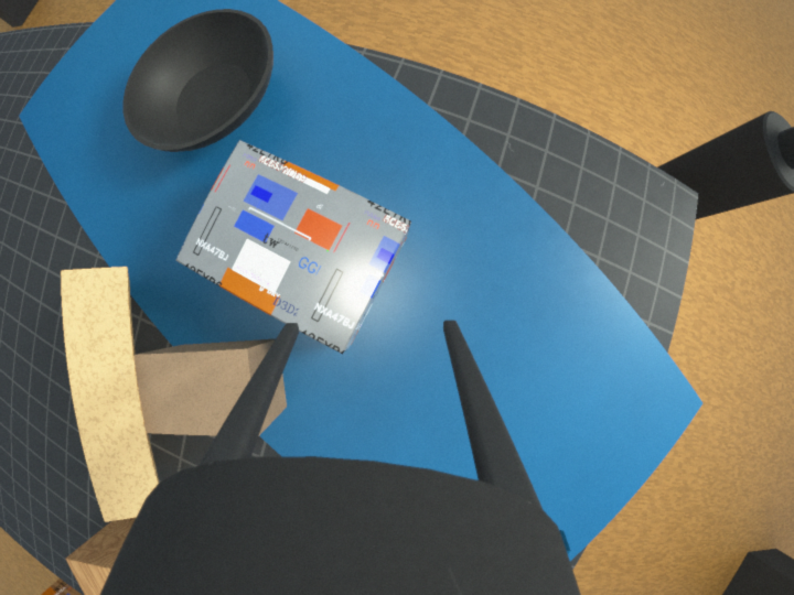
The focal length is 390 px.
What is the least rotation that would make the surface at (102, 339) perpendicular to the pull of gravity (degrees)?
37°

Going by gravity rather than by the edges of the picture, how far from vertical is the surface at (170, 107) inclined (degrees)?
54°

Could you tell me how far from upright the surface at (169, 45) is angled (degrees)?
20°

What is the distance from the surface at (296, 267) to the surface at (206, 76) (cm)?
18.4 centimetres

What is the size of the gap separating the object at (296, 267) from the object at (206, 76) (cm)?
2.1 centimetres

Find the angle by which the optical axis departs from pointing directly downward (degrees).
2°

